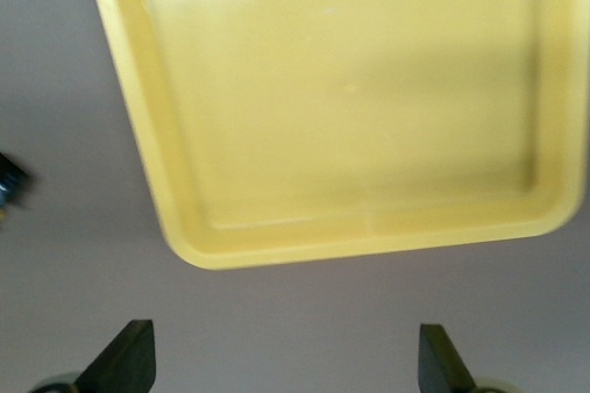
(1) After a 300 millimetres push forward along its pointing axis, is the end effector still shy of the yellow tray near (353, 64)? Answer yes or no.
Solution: No
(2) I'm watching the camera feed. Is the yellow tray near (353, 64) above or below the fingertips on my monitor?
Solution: The yellow tray near (353, 64) appears above the fingertips in the picture.
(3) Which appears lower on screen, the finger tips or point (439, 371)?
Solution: Point (439, 371) is lower in the frame.
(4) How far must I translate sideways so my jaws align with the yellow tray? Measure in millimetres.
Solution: Lining my fingers up with the yellow tray takes a sideways move of 37 millimetres right.
